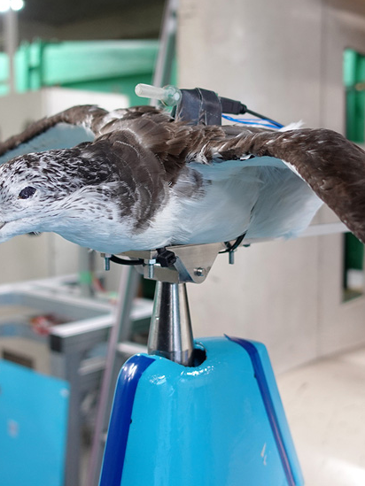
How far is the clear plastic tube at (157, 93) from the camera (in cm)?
58.0
